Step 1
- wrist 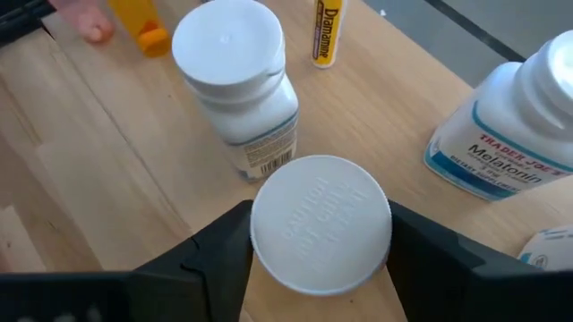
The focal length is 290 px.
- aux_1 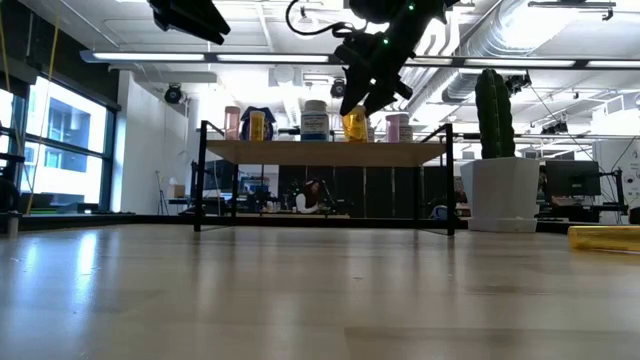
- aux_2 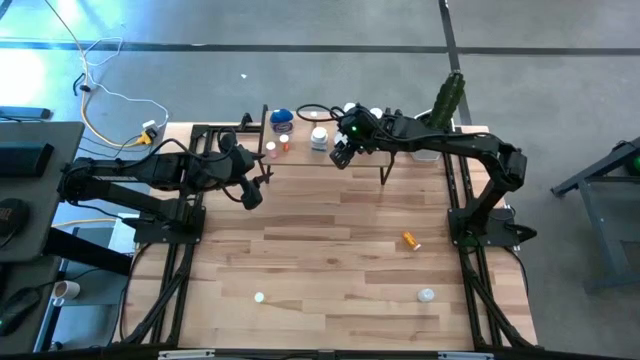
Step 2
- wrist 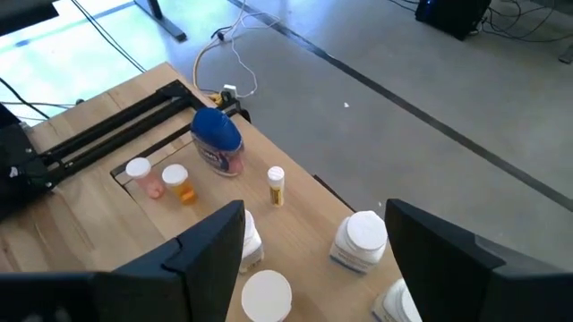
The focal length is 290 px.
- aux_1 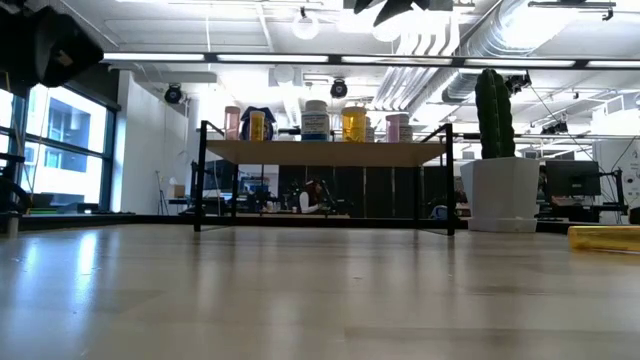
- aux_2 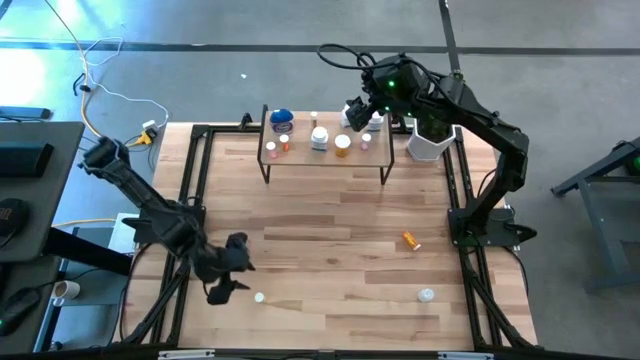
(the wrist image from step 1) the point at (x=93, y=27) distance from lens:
197 mm
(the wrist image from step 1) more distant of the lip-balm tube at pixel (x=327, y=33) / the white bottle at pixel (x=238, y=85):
the lip-balm tube
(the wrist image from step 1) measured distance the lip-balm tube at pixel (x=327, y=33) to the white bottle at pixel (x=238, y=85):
93 mm
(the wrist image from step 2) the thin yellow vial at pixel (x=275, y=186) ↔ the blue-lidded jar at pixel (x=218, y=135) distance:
89 mm
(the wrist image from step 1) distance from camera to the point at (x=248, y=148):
130 mm
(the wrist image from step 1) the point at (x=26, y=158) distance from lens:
328 mm
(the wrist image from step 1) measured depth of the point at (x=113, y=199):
313 mm
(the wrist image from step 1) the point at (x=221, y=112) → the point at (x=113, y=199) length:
271 mm
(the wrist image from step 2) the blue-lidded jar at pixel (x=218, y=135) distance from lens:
334 mm
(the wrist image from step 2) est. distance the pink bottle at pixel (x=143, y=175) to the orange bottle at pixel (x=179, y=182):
46 mm
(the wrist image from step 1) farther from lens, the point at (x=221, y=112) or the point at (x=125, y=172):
the point at (x=125, y=172)
